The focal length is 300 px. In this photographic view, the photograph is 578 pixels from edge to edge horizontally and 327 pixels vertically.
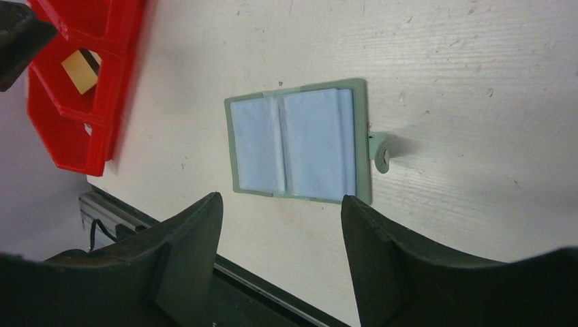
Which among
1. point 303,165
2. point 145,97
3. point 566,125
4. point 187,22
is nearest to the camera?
point 566,125

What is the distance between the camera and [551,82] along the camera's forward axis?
16.4cm

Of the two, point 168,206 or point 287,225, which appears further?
point 168,206

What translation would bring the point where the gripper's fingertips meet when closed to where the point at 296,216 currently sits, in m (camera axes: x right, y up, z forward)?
(0.012, -0.036, 0.149)

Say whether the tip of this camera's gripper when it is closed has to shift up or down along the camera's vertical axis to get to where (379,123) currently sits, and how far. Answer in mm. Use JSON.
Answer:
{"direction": "up", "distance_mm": 49}

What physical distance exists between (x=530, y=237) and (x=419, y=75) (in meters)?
0.126

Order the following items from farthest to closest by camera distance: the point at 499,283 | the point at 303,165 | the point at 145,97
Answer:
the point at 145,97 → the point at 303,165 → the point at 499,283

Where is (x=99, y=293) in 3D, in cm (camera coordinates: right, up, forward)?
(-3.3, -2.3, 5.2)

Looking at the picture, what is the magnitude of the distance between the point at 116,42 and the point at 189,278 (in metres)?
0.383

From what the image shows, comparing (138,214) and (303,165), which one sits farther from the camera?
(138,214)

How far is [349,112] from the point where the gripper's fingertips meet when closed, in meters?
0.114

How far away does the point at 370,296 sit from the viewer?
99 millimetres

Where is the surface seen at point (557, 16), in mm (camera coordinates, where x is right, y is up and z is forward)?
(146, 79, 158)

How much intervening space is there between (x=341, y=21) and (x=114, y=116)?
15.70 inches

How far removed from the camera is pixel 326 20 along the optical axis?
23.7cm

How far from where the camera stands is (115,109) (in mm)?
452

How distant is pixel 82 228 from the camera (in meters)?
0.699

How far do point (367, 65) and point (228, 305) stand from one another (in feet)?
1.138

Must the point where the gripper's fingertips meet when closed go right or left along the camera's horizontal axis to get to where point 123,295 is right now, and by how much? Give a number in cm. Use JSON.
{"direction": "left", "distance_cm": 3.0}

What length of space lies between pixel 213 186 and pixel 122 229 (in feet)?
0.993

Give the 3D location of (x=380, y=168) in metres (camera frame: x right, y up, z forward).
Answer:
(0.061, -0.004, 0.191)

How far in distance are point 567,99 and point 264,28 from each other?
0.228m

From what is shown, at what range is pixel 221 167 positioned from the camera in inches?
13.91

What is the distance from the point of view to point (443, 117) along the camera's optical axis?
0.200m

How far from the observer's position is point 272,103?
0.283 m

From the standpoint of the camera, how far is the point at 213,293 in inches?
16.38

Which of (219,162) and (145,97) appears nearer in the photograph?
(219,162)
